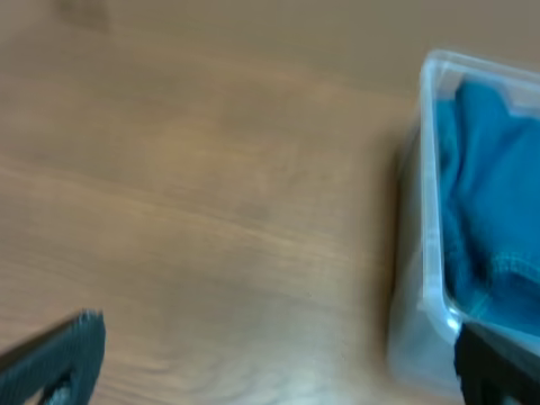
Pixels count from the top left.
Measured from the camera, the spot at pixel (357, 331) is 358 millimetres away.
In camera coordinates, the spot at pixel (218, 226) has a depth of 422 millimetres.
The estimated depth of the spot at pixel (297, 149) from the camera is 528 millimetres.
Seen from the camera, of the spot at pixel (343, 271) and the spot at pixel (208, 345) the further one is the spot at pixel (343, 271).
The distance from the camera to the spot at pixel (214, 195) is 452 millimetres.
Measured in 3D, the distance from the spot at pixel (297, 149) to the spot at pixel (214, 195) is 149 millimetres.
